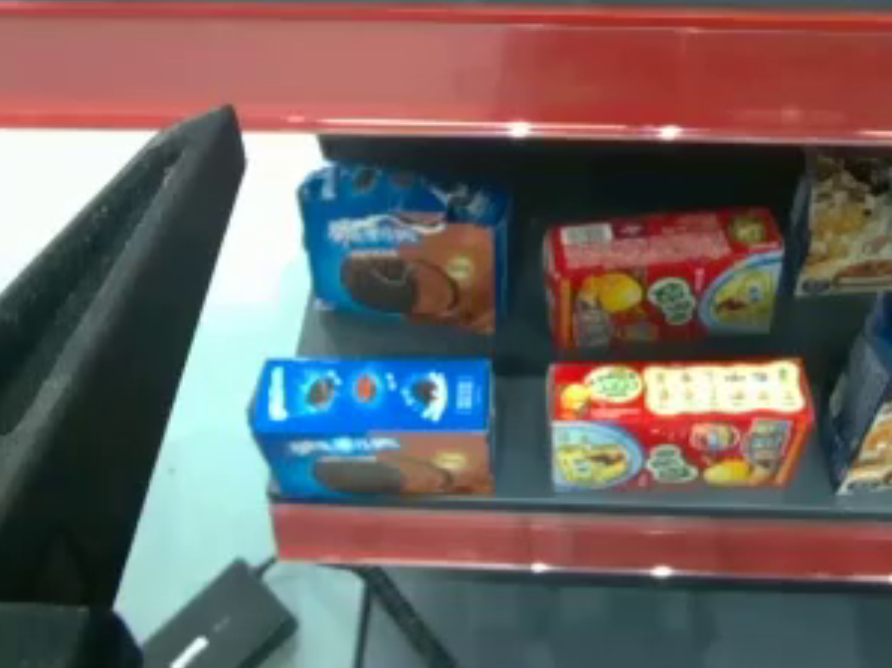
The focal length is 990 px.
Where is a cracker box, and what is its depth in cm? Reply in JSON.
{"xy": [657, 421], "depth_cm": 54.1}
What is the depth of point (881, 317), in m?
0.52
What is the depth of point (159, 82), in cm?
29.1
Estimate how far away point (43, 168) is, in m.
1.35
